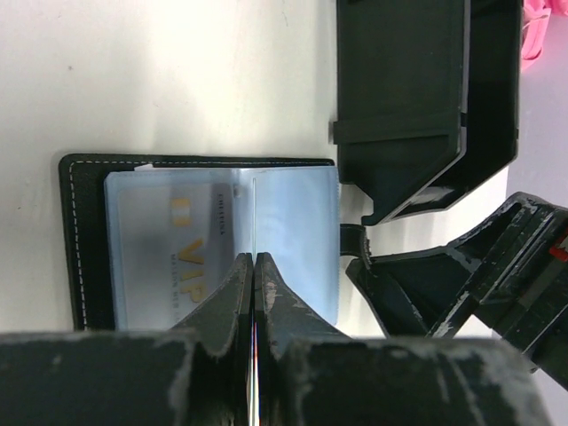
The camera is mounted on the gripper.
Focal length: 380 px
The camera is separated from the surface at (478, 302) by 17.4 cm.
The image puts the surface at (467, 208) at a depth of 44.8 cm.
Measured from the camera, the thin card at (254, 217) sits behind the whitish card at (170, 248) by 3.6 cm.
Between the whitish card at (170, 248) and the thin card at (254, 217), the distance is 4.8 cm.
Comparing how far the surface at (166, 122) and the surface at (23, 171) are from the camera, the nearer is the surface at (23, 171).
